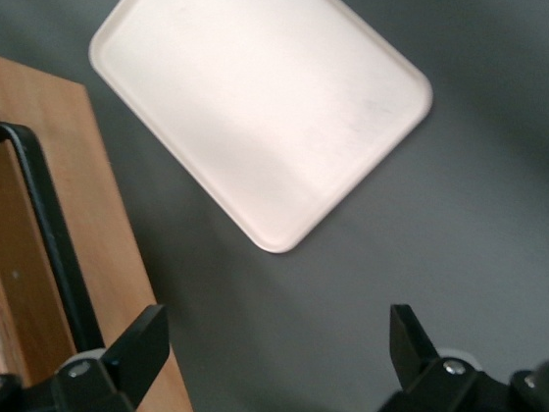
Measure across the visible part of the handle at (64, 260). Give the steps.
Actual size ≈ 15.5 cm
Edge pixels: (0, 122), (103, 342)
Size in pixels = √((103 - 0)² + (342 - 122)²) = 243 px
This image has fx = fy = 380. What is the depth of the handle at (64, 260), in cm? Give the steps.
Distance from the camera = focal length · actual size / size in pixels = 380 · 15.5 / 243 = 24.2 cm
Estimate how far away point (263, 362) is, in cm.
47.5
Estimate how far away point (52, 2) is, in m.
0.540
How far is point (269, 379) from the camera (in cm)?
47.4
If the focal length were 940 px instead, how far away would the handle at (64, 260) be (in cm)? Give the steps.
Distance from the camera = focal length · actual size / size in pixels = 940 · 15.5 / 243 = 60.0 cm
